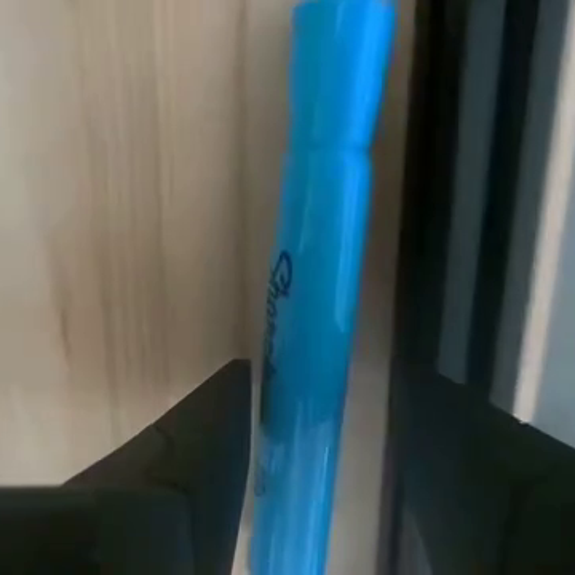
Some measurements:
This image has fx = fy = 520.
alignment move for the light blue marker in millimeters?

3 left / 27 up

